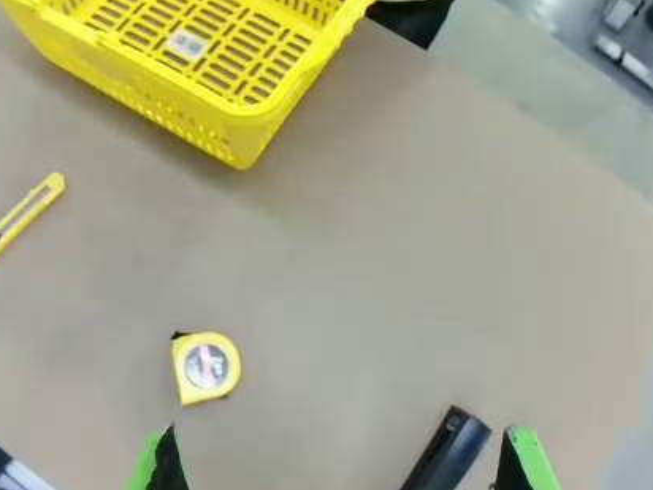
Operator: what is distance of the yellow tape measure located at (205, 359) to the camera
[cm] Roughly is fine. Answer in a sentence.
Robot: In this image, the depth of the yellow tape measure located at (205, 359) is roughly 49cm.
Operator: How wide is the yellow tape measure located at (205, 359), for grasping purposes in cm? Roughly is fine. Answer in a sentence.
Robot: In reality, the yellow tape measure located at (205, 359) is 6cm wide.
